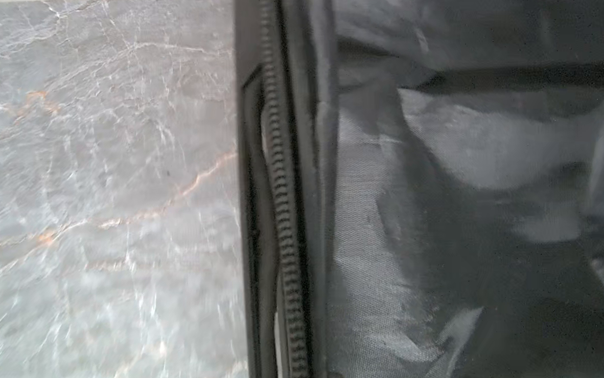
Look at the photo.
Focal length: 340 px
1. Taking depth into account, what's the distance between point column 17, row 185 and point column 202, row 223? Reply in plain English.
Straight-line distance, point column 17, row 185 to point column 202, row 223: 5.2 in.
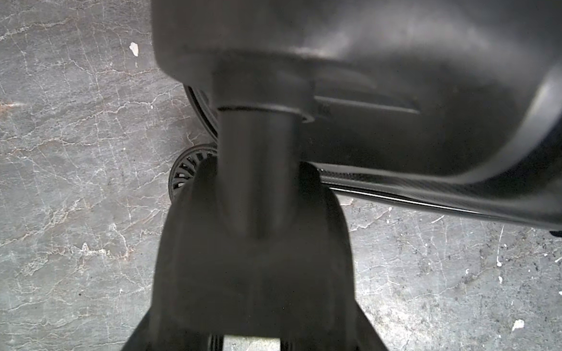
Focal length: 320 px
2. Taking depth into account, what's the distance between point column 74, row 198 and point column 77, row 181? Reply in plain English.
Straight-line distance, point column 74, row 198 to point column 77, row 181: 0.5 in.
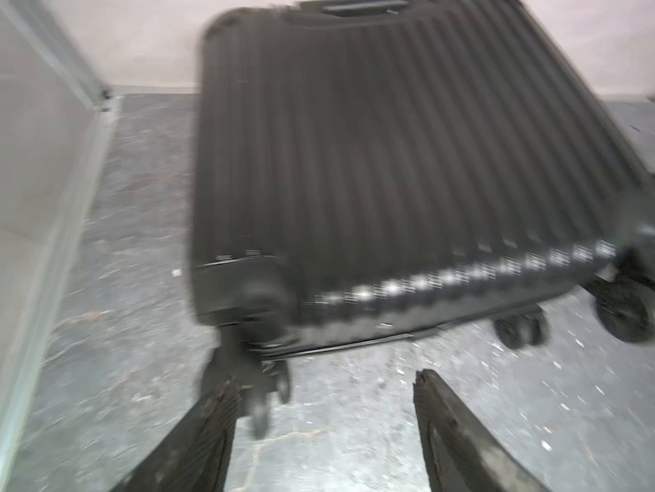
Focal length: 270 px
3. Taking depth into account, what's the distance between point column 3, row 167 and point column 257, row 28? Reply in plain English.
Straight-line distance, point column 3, row 167 to point column 257, row 28: 16.2 in.
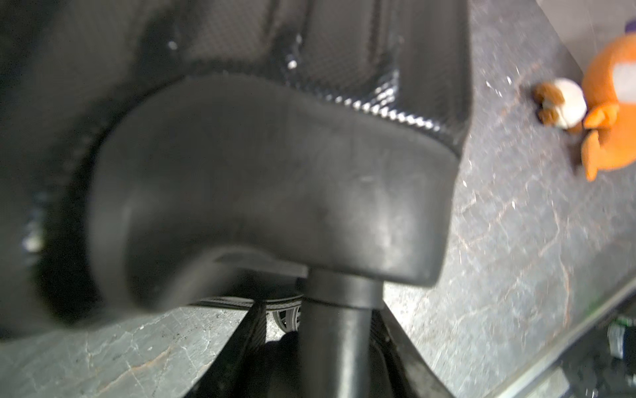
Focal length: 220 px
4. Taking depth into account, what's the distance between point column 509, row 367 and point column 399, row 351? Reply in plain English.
Straight-line distance, point column 509, row 367 to point column 399, row 351: 12.4 in.
